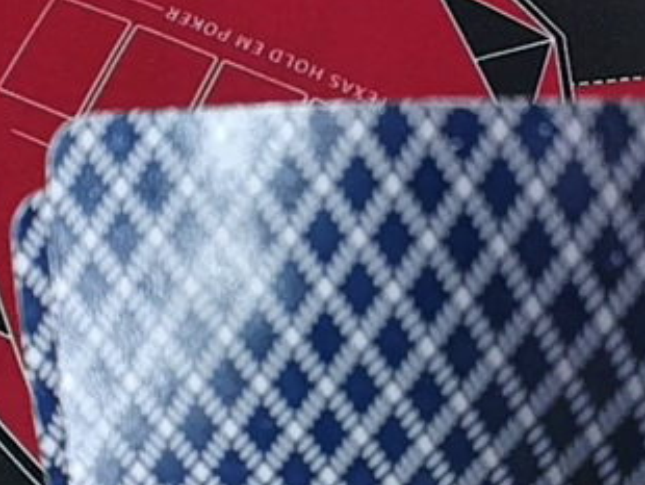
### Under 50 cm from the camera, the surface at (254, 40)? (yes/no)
yes

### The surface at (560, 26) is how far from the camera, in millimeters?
The distance between the lens and the surface at (560, 26) is 293 mm.

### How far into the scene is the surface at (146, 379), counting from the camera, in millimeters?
The distance from the camera to the surface at (146, 379) is 41 mm.

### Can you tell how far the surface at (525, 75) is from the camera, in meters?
The surface at (525, 75) appears at a camera distance of 0.283 m.

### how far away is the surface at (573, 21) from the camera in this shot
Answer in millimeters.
The camera sees the surface at (573, 21) at a depth of 295 mm.

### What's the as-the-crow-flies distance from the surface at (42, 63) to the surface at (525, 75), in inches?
From the surface at (42, 63) to the surface at (525, 75) it is 7.6 in.

